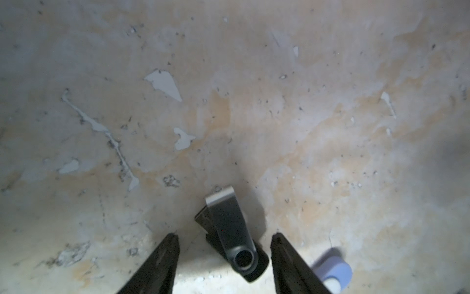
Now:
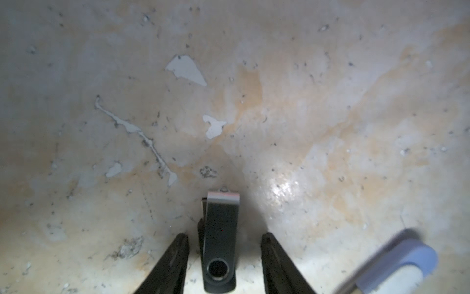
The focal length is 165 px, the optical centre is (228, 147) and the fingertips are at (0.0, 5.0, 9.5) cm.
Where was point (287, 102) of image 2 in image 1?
[249, 129]
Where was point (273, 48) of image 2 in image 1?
[243, 83]
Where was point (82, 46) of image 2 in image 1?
[59, 37]
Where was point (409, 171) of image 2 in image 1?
[337, 200]
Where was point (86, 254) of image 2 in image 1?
[12, 260]
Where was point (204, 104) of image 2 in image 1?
[176, 117]
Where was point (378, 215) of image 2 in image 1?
[313, 235]
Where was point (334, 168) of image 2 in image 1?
[282, 190]
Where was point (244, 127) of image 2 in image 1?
[211, 144]
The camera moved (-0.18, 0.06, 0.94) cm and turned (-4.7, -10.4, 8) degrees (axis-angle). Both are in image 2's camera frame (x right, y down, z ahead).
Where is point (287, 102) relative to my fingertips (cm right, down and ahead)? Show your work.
In image 1: (249, 129)
Lens distortion: small
Without the rotation = (249, 129) rotated by (4.7, 10.4, -8) degrees = (277, 109)
Shift in x = 277 − 287 = -10 px
Pixels from centre = 277 − 228 = 49 px
Depth = (focal length × move right − pixels from centre × move ahead) / shift = (165 × (-0.18) − 49 × 0.94) / (-10) = (-29.7 − 46.06) / (-10) = -75.76 / (-10) = 7.6 cm
Right of the camera = (x − centre x) × depth / focal length = (287 − 228) × 7.6 / 165 = 2.7 cm
Down from the camera = (y − centre y) × depth / focal length = (102 − 147) × 7.6 / 165 = -2.1 cm
From the fingertips = (right, down, depth) − fingertips = (2.7, -2.1, 7.6) − (0.0, 5.0, 9.5) = (2.7, -7.1, -1.9) cm
Would the fingertips close on that exact spot? no
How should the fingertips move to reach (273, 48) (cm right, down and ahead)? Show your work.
In image 1: (243, 83)
Lens distortion: small, but non-square pixels can throw off triangulation
Depth by eye ≈ 7.9 cm
Right of the camera ≈ 2.2 cm
Down from the camera ≈ -4.4 cm
From the fingertips = (right, down, depth) − fingertips = (2.2, -4.4, 7.9) − (0.0, 5.0, 9.5) = (2.2, -9.4, -1.6) cm
Would the fingertips close on that exact spot? no
